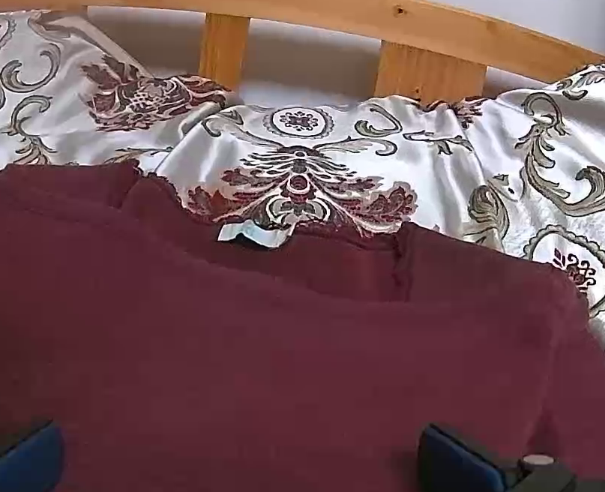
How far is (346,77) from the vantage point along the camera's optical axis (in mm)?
595

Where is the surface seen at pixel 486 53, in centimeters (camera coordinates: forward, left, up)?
(56.0, -20.4, 21.1)

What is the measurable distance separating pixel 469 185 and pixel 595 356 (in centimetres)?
18.1

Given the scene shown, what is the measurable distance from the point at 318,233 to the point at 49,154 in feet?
0.786

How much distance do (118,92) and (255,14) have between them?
0.542 feet

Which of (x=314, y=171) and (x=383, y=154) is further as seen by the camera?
(x=383, y=154)

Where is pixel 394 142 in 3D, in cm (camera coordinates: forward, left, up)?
(46.7, -8.0, 8.9)

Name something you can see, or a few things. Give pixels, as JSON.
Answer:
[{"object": "sweater", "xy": [198, 344]}]

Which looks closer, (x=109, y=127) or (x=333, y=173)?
(x=333, y=173)

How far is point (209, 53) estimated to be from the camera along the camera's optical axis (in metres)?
0.566

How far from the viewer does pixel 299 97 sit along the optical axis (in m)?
0.604

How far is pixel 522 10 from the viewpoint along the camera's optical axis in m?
0.606

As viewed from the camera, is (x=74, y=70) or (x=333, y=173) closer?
(x=333, y=173)

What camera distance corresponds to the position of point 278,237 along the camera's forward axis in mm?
321

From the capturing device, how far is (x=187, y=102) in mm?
527

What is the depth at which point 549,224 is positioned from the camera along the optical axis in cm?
35.5

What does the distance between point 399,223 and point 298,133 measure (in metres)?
0.171

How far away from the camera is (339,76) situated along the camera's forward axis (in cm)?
59.6
